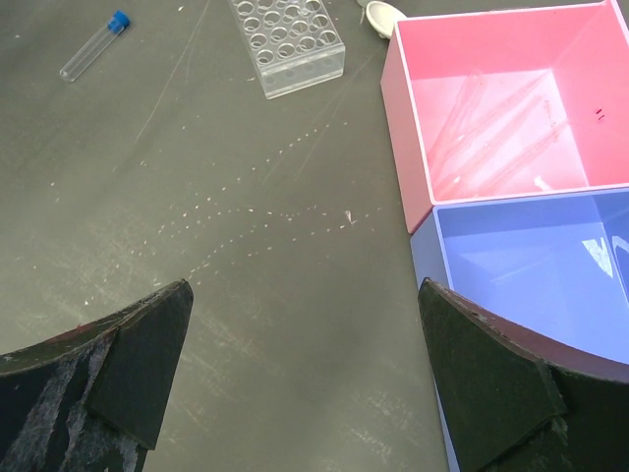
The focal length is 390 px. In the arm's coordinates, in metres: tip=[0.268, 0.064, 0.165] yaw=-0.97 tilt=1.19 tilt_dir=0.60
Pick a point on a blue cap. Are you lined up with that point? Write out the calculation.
Blue cap: at (119, 22)
Where the gripper would land, going straight down: (306, 328)
Gap right in the picture ≈ -0.182 m
Gap up in the picture ≈ 0.283 m
Picture right, in the arm's axes = (cos(yaw), sin(yaw)) = (cos(-0.97), sin(-0.97)) = (0.565, -0.825)
Picture up, in the arm's axes = (-sin(yaw), cos(yaw)) = (0.825, 0.565)
Move = gap right · picture right + gap up · picture up = -0.182 · (0.565, -0.825) + 0.283 · (0.825, 0.565) = (0.131, 0.310) m
Goal = tip + move = (0.268, 0.064) + (0.131, 0.310) = (0.399, 0.374) m
Length of the move = √(0.131² + 0.310²) = 0.337 m
Lined up (within 0.02 m)? 0.337 ≥ 0.02, so no
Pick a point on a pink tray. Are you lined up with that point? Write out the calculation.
Pink tray: at (507, 102)
Where the gripper would land, going straight down: (306, 328)
Gap right in the picture ≈ 0.180 m
Gap up in the picture ≈ 0.198 m
Picture right, in the arm's axes = (cos(yaw), sin(yaw)) = (cos(-0.97), sin(-0.97)) = (0.565, -0.825)
Picture up, in the arm's axes = (-sin(yaw), cos(yaw)) = (0.825, 0.565)
Move = gap right · picture right + gap up · picture up = 0.180 · (0.565, -0.825) + 0.198 · (0.825, 0.565) = (0.265, -0.037) m
Goal = tip + move = (0.268, 0.064) + (0.265, -0.037) = (0.533, 0.027) m
Length of the move = √(0.265² + (-0.037)²) = 0.268 m
Lined up (within 0.02 m)? 0.268 ≥ 0.02, so no
